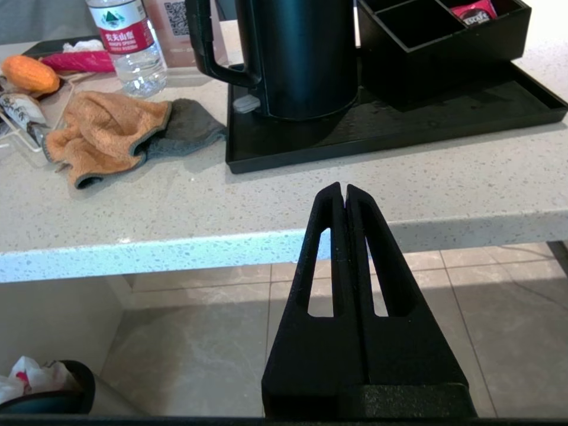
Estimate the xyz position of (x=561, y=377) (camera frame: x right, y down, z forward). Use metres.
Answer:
(0.795, 0.470, 1.025)

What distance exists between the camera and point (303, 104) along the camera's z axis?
440 millimetres

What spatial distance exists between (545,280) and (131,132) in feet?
4.45

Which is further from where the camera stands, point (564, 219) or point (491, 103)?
point (491, 103)

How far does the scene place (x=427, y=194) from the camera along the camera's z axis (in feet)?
1.13

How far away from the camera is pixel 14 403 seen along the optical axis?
2.744ft

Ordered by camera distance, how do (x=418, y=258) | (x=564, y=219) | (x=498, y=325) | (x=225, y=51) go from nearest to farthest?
(x=564, y=219)
(x=225, y=51)
(x=498, y=325)
(x=418, y=258)

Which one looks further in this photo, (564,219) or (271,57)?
(271,57)

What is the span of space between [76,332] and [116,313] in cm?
20.0

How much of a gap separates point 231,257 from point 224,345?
1.01m

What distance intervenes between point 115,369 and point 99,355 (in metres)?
0.07

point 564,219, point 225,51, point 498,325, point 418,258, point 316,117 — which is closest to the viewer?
point 564,219

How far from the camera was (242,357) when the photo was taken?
123.7cm

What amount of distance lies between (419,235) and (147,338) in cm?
124.2

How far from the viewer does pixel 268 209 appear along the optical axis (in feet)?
1.19

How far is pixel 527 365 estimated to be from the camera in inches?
41.74

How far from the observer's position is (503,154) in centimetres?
36.8

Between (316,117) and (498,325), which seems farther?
(498,325)

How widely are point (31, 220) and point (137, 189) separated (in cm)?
10.6

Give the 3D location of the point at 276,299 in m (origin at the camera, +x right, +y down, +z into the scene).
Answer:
(-0.026, 0.306, 1.364)

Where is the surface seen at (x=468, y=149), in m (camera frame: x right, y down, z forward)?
(0.191, -0.066, 0.382)

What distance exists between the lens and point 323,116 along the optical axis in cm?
45.2

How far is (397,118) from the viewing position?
0.43 m
